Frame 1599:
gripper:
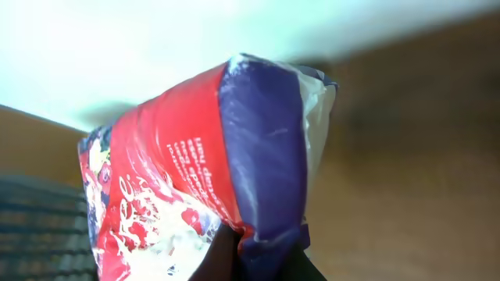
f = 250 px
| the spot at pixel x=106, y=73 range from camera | 0.499 m |
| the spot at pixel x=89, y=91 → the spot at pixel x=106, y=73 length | 0.125 m |
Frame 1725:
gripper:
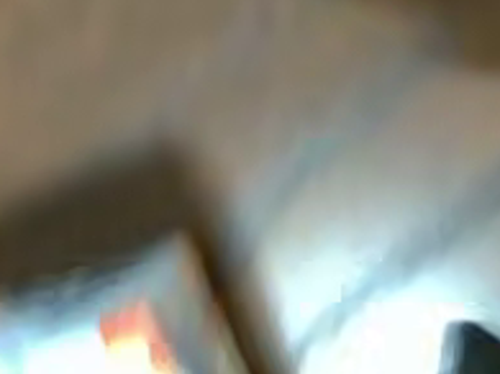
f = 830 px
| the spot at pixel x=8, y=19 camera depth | 0.147 m |
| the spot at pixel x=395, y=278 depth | 0.149 m |
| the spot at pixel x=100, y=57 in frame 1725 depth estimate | 0.146 m |
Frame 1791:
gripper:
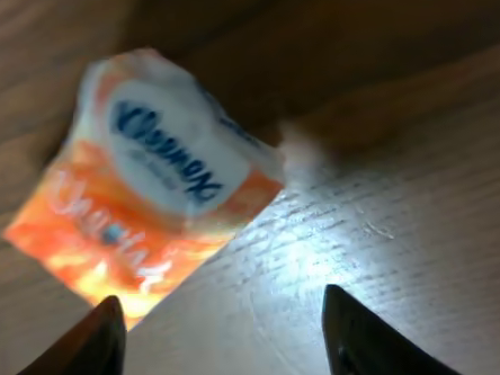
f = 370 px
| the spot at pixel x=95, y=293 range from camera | 0.106 m |
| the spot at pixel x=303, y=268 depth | 0.130 m |
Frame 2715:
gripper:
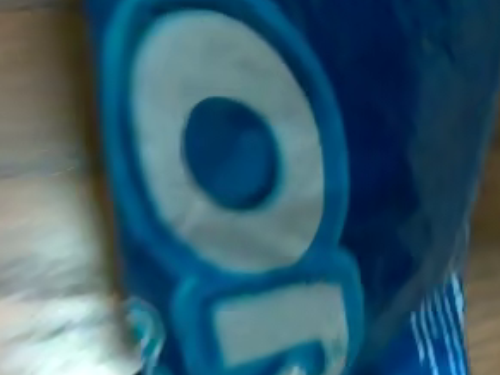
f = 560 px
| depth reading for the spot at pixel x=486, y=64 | 0.087 m |
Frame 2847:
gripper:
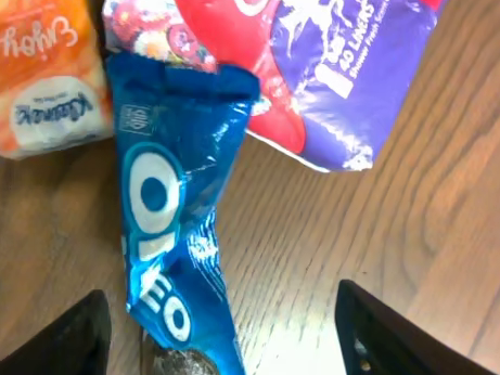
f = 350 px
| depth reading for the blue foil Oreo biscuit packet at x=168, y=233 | 0.136 m |
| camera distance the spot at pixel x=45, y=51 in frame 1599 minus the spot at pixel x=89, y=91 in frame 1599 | -0.130 m |
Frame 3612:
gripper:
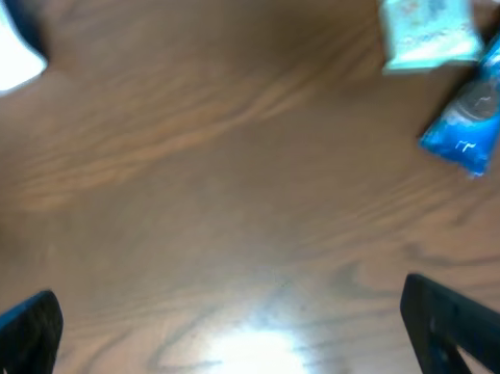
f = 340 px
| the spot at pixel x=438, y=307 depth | 0.081 m |
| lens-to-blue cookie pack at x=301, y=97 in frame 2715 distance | 0.065 m |
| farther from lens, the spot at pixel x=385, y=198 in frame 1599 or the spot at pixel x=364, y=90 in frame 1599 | the spot at pixel x=364, y=90 in frame 1599 |
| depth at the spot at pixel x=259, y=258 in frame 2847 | 0.189 m |
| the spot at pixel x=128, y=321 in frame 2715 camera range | 0.103 m |
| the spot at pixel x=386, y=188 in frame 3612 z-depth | 0.364 m |
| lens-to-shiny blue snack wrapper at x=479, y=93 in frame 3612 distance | 0.334 m |
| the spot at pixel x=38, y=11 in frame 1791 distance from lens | 0.104 m |
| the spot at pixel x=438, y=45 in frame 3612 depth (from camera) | 0.345 m |
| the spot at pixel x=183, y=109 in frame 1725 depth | 0.146 m |
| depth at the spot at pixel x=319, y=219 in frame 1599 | 0.312 m |
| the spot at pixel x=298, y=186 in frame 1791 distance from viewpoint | 0.119 m |
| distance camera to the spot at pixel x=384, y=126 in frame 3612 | 0.370 m |
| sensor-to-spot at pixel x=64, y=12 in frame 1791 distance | 0.104 m |
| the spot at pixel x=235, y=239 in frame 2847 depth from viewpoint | 0.185 m |
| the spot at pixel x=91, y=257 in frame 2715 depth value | 0.099 m |
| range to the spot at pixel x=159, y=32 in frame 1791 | 0.104 m |
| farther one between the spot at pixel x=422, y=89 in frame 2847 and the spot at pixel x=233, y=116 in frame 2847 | the spot at pixel x=422, y=89 in frame 2847 |
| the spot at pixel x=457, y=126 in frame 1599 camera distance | 0.255 m |
